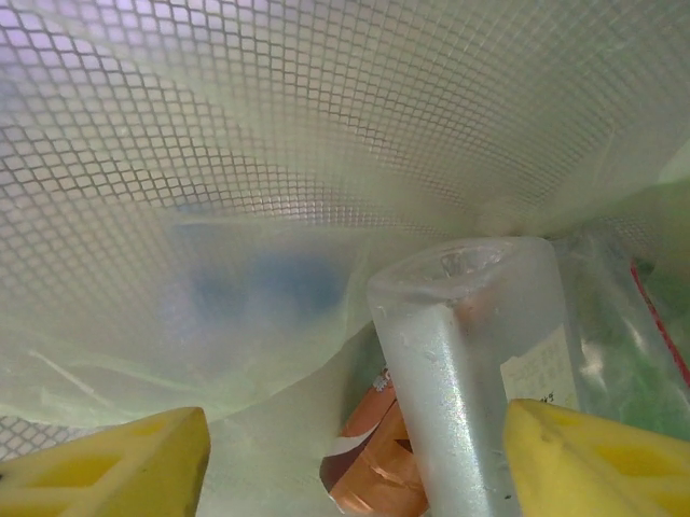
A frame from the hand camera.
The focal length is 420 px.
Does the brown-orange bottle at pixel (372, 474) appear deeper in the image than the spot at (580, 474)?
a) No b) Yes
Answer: b
